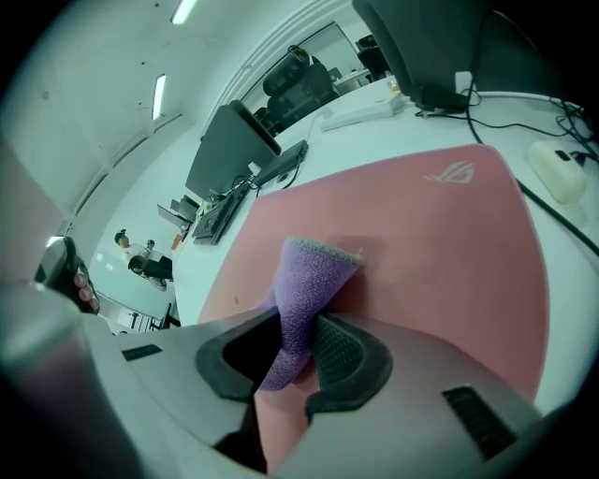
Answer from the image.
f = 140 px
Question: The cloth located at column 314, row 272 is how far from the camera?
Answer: Depth: 9 centimeters.

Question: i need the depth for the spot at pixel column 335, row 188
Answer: That's 19 centimeters.

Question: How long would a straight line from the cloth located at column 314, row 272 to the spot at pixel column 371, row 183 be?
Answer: I'd say 13 centimeters.

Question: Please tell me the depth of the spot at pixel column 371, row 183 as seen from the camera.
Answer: 15 centimeters or so.

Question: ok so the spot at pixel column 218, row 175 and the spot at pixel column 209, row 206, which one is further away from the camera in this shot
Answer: The spot at pixel column 209, row 206 is more distant.

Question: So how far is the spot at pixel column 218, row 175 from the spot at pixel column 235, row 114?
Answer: ~35 centimeters

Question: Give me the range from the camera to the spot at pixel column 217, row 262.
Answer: The depth is 33 centimeters.

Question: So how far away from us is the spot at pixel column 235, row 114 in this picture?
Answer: The depth is 31 centimeters.

